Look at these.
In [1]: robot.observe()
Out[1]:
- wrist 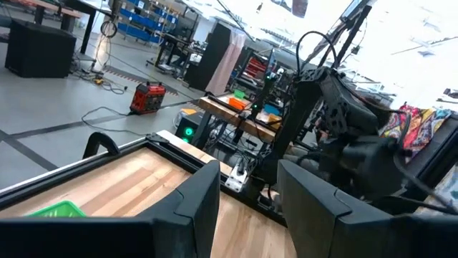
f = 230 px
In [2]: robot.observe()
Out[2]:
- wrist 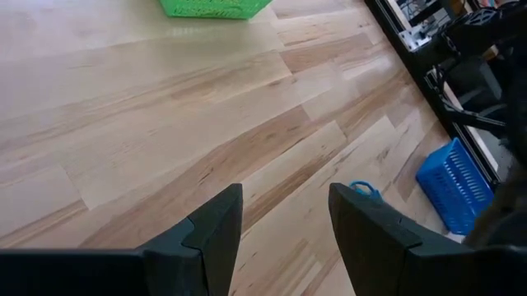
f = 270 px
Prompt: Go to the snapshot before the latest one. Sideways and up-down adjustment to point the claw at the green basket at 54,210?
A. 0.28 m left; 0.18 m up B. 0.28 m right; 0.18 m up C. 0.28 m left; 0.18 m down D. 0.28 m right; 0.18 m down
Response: C

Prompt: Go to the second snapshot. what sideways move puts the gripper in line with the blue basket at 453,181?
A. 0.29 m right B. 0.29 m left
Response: A

